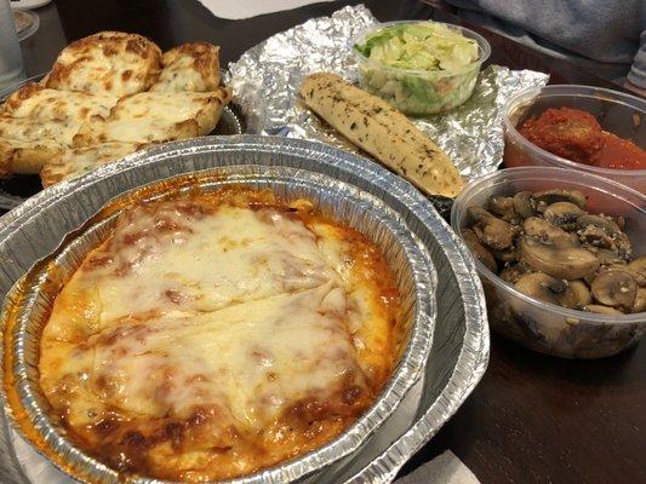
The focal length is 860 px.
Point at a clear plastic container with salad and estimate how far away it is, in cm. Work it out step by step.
Location: (421, 64)
Edge pixels: (358, 62), (480, 65)
Apparent span = sqrt((480 - 358)^2 + (65 - 62)^2) = 122 px
True span: about 9.1 cm
Depth = focal length * true span / apparent span = 860 * 9.1 / 122 = 64.1 cm
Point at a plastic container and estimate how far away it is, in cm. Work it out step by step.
Location: (538, 312)
Edge pixels: (533, 167), (579, 356)
Apparent span = sqrt((579 - 533)^2 + (356 - 167)^2) = 195 px
True span: about 10.2 cm
Depth = focal length * true span / apparent span = 860 * 10.2 / 195 = 45.0 cm
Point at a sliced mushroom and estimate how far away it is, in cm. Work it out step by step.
Location: (556, 258)
Edge pixels: (519, 248), (596, 269)
Apparent span = sqrt((596 - 519)^2 + (269 - 248)^2) = 80 px
True span: about 4.3 cm
Depth = focal length * true span / apparent span = 860 * 4.3 / 80 = 46.2 cm
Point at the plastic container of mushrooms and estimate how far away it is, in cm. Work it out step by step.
Location: (558, 259)
Edge pixels: (485, 177), (633, 344)
Apparent span = sqrt((633 - 485)^2 + (344 - 177)^2) = 223 px
True span: about 12.3 cm
Depth = focal length * true span / apparent span = 860 * 12.3 / 223 = 47.4 cm
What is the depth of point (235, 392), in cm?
37.9
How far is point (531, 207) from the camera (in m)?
0.508
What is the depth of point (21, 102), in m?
0.595
